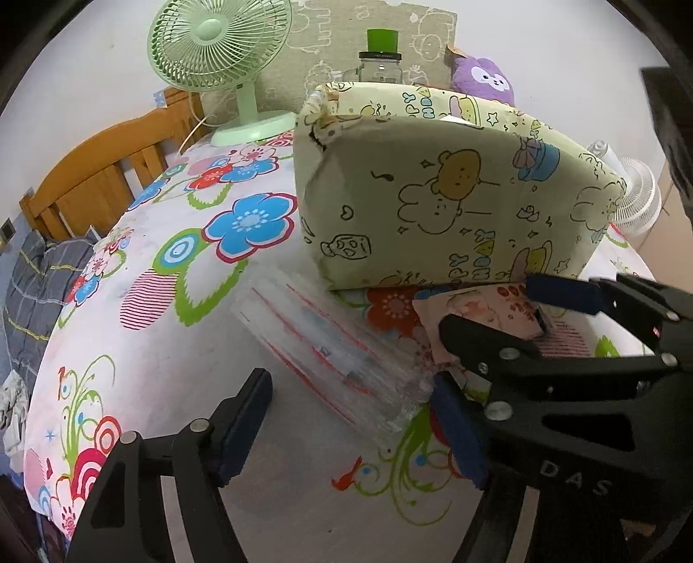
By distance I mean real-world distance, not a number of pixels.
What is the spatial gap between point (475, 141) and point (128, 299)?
0.785 feet

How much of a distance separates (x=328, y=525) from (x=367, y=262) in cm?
12.3

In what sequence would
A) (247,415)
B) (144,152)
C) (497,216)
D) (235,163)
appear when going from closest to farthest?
(247,415) → (497,216) → (235,163) → (144,152)

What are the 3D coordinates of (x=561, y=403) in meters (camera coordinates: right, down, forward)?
(0.054, 0.026, 0.048)

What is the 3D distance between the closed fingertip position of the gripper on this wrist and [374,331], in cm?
2.5

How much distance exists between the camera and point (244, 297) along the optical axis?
6.13 inches

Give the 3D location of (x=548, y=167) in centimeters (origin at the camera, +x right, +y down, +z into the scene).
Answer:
(8.8, -6.0, 8.2)

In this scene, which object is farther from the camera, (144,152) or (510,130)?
(144,152)

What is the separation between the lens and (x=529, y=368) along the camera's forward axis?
2.52 inches

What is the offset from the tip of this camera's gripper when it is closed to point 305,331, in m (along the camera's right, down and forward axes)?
(-0.023, -0.019, 0.010)

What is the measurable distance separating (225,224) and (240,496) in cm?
20.1

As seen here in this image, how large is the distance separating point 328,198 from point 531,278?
126 millimetres

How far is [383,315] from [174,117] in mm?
625

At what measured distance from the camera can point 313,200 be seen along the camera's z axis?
100mm

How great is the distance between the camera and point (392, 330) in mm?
140

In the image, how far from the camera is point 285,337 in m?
0.14

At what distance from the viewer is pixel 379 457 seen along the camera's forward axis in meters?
0.10

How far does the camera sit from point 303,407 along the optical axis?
0.379ft

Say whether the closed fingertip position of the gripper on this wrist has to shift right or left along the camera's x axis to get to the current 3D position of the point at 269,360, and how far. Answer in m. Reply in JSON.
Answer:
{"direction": "left", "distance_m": 0.041}

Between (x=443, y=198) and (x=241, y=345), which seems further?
(x=241, y=345)

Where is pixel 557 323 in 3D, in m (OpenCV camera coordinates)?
(0.139, 0.014, 0.139)

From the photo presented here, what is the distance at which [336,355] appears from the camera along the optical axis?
0.432 feet

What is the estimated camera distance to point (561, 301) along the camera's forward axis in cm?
11.8

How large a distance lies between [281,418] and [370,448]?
1.67 inches

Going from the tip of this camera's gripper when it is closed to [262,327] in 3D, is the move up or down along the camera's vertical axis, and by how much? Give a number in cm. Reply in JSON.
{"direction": "up", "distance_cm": 2.1}

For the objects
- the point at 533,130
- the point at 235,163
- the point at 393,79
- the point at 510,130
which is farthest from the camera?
the point at 393,79
